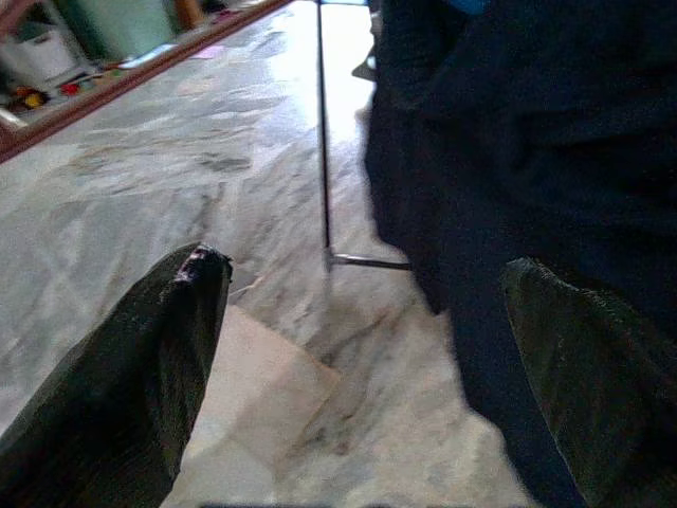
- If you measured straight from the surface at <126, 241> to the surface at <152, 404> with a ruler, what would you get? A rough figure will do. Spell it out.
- One hundred twenty-three centimetres.
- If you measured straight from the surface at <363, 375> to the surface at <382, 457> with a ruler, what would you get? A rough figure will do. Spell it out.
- Sixteen centimetres.
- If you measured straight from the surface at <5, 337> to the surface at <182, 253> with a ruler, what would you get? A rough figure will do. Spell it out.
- One hundred nineteen centimetres.
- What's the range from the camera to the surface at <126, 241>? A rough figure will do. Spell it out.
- One hundred sixteen centimetres.
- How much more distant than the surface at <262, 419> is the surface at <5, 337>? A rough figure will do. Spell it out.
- Eighteen centimetres.
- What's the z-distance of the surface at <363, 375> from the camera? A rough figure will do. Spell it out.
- Eighty-five centimetres.
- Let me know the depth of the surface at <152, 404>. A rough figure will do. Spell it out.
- Six centimetres.
